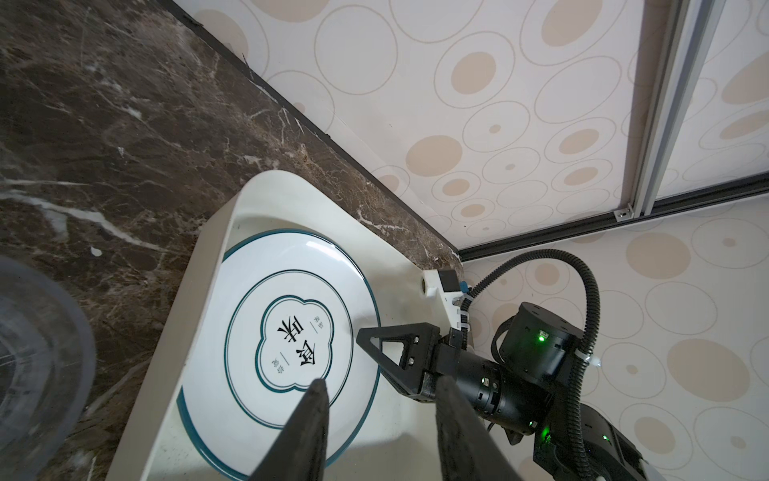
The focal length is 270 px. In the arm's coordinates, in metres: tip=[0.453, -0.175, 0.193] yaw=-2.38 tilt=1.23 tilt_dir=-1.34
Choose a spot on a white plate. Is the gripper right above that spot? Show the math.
White plate: pixel (292, 304)
Where the gripper would land: (178, 395)
Gap right in the image ≈ 0.082 m
Gap up in the image ≈ 0.074 m
Image right, in the arm's axes = (cos(yaw), sin(yaw)) = (cos(-2.38), sin(-2.38)) = (-0.724, -0.690)
Image up, in the arm's axes = (-sin(yaw), cos(yaw)) = (0.690, -0.724)
Move = gap right × image right + gap up × image up = 0.082 × (-0.724, -0.690) + 0.074 × (0.690, -0.724) = (-0.008, -0.110) m
Goal = tip + move = (0.453, -0.175) + (-0.008, -0.110) = (0.445, -0.285) m
Distance to move = √((-0.008)² + (-0.110)²) = 0.110 m
Lined up (within 0.02 m)? 0.110 ≥ 0.02, so no
